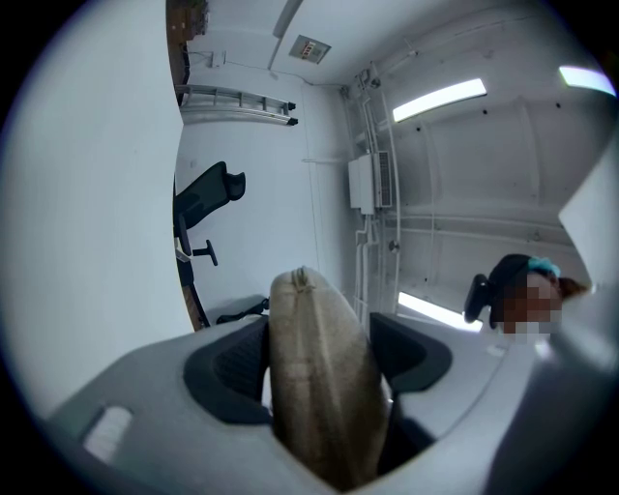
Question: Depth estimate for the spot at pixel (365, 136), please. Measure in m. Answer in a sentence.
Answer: Looking through the camera, the spot at pixel (365, 136) is about 2.127 meters away.

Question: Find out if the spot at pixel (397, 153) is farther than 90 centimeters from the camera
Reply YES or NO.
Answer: YES.

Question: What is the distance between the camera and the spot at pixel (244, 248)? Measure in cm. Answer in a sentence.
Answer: Relative to the camera, the spot at pixel (244, 248) sits at a depth of 183.1 centimeters.

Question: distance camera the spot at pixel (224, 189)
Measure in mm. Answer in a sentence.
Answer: The estimated depth of the spot at pixel (224, 189) from the camera is 1015 millimeters.

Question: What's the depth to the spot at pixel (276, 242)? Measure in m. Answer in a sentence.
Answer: From the viewpoint of this photo, the spot at pixel (276, 242) is 2.037 meters away.

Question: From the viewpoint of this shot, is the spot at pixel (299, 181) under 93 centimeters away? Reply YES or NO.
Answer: NO.

